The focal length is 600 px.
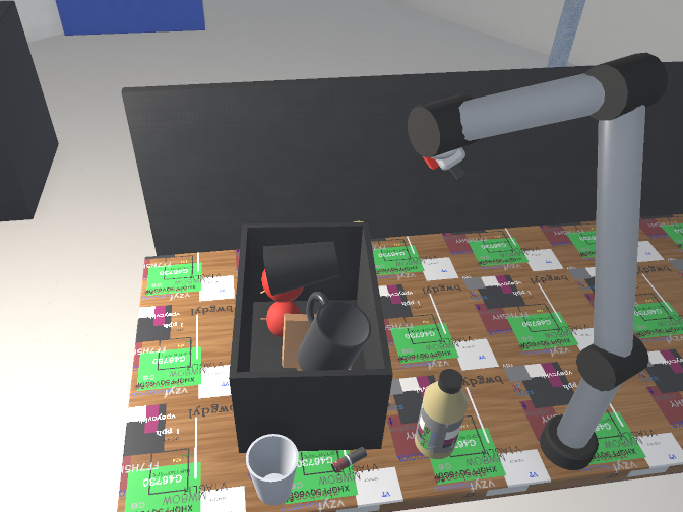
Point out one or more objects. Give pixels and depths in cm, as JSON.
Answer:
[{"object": "mug", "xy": [338, 328], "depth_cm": 82.8}, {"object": "cup", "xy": [272, 464], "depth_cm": 80.3}, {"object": "bottle", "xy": [441, 416], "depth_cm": 78.0}]

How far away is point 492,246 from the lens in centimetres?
119.9

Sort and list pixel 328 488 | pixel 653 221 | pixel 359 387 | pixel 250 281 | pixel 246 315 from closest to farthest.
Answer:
pixel 359 387 → pixel 328 488 → pixel 246 315 → pixel 250 281 → pixel 653 221

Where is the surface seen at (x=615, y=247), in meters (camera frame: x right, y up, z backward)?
(0.293, 0.009, -0.657)

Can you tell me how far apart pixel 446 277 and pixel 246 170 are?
1.519ft

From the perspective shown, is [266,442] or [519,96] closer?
[519,96]

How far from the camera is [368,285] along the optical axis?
35.39 inches

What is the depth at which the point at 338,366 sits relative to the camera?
0.774 metres

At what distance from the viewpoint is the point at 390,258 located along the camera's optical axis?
1.159m

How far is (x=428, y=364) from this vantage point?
0.971 metres

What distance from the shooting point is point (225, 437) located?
855mm

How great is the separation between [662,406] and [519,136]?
2.035ft

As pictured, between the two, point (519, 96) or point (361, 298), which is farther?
point (361, 298)

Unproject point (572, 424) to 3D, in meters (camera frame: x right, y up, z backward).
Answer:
(0.304, -0.221, -0.806)

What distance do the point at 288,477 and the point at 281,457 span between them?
0.195ft

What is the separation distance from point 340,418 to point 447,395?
0.467 feet

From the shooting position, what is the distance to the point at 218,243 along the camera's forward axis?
1357mm

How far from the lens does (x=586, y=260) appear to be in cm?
117.8
